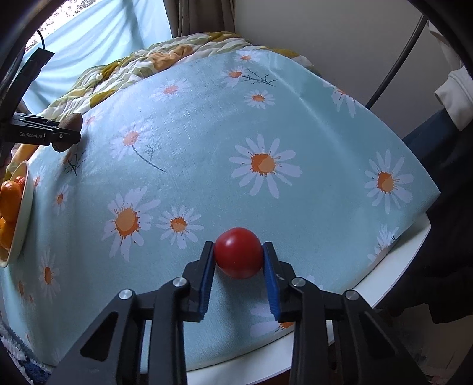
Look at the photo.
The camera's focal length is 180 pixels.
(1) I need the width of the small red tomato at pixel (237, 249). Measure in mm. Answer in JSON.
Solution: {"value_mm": 30}
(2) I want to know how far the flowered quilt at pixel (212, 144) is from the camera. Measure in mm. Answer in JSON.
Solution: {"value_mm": 172}
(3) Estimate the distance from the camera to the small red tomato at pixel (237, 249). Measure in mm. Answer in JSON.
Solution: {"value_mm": 104}
